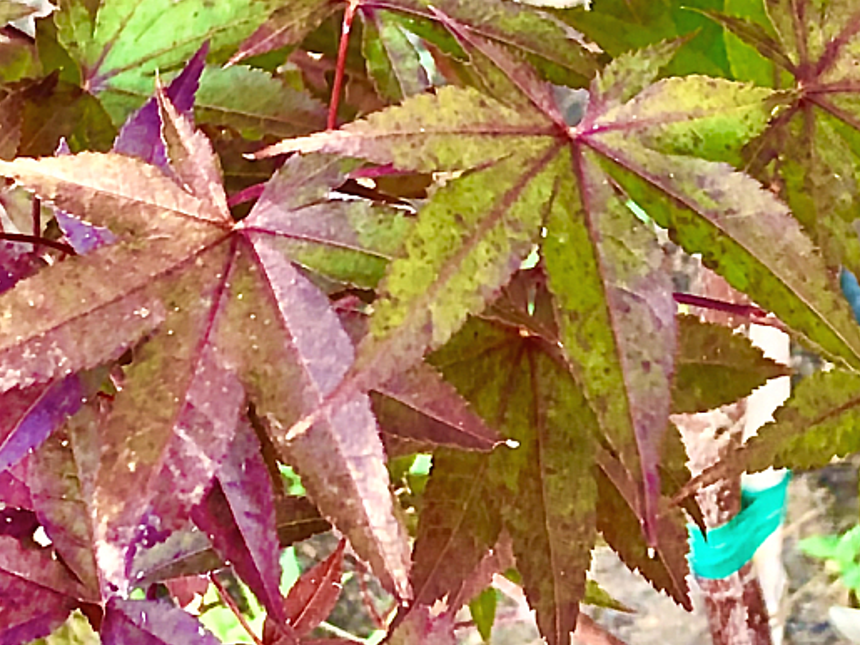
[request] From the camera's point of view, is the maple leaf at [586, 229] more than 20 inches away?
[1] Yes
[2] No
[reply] 2
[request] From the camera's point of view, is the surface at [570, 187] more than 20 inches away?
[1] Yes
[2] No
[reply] 2
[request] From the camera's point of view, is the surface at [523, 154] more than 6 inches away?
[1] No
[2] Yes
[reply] 2
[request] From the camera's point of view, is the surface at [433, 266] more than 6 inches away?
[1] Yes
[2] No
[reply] 1
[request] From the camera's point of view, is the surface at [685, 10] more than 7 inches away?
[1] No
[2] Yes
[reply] 2
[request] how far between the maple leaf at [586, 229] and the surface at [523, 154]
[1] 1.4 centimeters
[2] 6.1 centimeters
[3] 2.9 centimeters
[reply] 1
